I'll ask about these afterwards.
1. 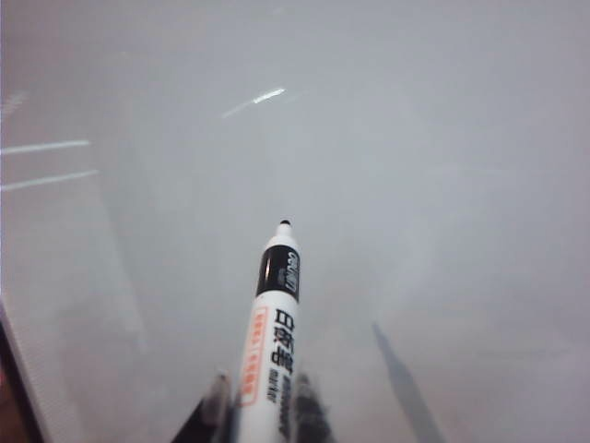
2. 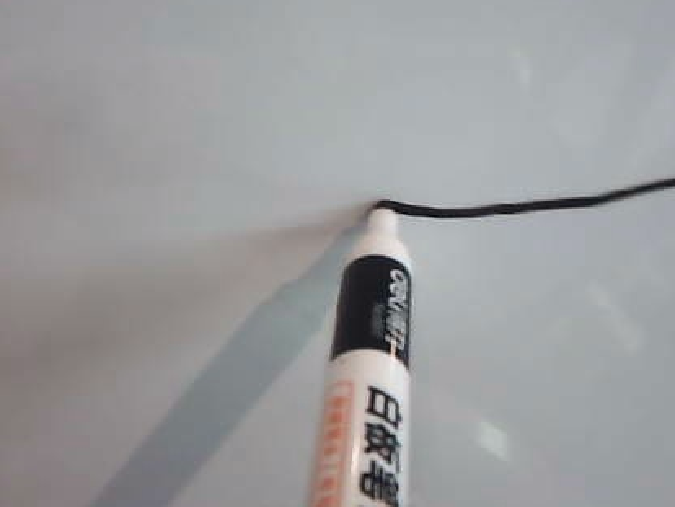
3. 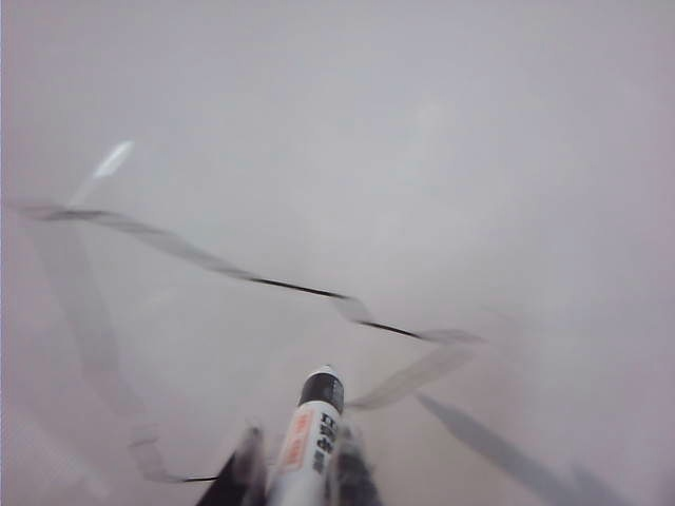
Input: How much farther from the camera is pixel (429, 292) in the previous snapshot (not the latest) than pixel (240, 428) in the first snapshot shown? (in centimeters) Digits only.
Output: 11.5
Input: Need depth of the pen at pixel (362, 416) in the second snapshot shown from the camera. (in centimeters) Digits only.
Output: 10.3
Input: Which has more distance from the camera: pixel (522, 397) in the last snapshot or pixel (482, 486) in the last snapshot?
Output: pixel (482, 486) in the last snapshot
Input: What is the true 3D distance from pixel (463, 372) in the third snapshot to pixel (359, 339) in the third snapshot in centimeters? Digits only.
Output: 5.7
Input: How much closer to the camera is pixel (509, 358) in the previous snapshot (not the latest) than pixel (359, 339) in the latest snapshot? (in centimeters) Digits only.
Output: 6.5
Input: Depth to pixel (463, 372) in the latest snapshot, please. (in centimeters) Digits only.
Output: 25.0
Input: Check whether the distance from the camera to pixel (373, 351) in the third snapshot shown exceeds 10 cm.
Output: yes
